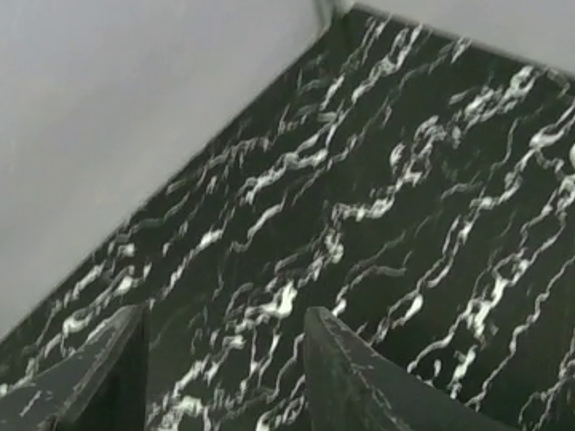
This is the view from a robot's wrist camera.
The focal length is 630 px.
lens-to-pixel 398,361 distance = 58.3 centimeters
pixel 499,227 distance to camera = 64.3 centimeters
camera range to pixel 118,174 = 76.9 centimeters
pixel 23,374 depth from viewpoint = 66.0 centimeters
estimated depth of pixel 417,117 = 75.1 centimeters
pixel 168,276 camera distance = 69.4 centimeters
